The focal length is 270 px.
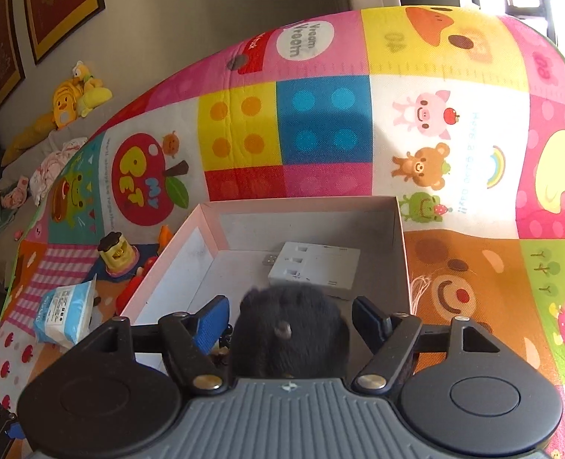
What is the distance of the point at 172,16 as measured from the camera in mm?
864

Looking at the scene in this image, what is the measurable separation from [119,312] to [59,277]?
10.16 inches

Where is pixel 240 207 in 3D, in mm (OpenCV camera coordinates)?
(-41, -22, 271)

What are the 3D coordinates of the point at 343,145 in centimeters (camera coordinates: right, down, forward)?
(6.5, -8.9, 28.1)

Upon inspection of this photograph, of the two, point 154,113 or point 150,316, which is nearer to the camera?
point 150,316

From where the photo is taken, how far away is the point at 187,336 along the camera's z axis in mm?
78

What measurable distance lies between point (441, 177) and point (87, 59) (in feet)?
5.331

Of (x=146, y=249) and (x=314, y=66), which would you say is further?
(x=146, y=249)

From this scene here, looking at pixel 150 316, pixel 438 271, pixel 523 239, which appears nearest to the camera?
pixel 150 316

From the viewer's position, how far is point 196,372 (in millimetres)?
60

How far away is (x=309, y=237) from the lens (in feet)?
0.889

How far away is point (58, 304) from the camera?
232 millimetres

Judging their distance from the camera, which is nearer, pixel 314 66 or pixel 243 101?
pixel 314 66

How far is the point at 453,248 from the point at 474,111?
0.503 ft

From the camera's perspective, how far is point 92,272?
33.9 centimetres

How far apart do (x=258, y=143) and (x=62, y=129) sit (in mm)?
1410

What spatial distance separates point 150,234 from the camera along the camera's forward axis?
1.209ft

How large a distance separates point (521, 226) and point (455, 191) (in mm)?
116

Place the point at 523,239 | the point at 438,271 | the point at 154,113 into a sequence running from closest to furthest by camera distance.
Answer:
1. the point at 438,271
2. the point at 523,239
3. the point at 154,113

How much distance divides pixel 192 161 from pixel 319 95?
17.0 centimetres

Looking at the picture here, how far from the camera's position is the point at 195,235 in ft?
0.894

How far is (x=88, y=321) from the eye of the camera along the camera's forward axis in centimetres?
24.0

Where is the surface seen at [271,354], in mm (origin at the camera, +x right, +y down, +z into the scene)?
(-5, 51, 107)
